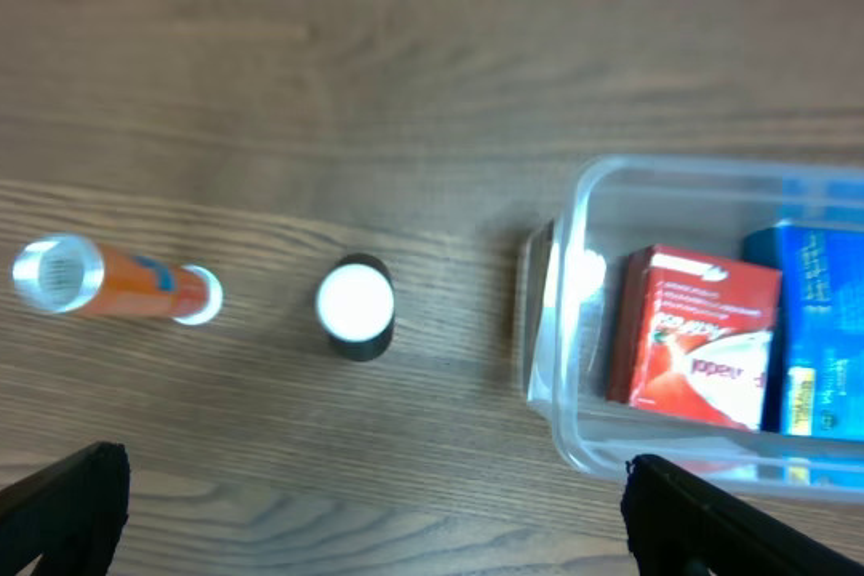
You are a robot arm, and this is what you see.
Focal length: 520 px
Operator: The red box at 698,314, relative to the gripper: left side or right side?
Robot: The red box at 698,314? right.
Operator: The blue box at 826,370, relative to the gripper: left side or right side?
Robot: The blue box at 826,370? right.
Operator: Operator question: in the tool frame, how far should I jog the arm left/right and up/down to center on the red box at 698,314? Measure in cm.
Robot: You'd move 17.2 cm right and 6.0 cm down.
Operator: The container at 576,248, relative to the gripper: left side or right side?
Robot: The container at 576,248? right.
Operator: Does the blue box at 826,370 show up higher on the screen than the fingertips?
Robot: Yes.
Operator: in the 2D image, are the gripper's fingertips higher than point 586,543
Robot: Yes.
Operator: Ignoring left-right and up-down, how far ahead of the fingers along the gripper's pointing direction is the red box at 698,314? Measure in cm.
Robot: Approximately 17.0 cm.
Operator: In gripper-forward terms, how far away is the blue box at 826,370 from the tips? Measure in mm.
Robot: The blue box at 826,370: 151 mm.
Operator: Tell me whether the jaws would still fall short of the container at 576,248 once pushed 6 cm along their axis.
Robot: yes
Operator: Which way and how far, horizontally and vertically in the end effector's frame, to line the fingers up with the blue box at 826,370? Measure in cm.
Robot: You'd move 23.4 cm right and 8.2 cm down.
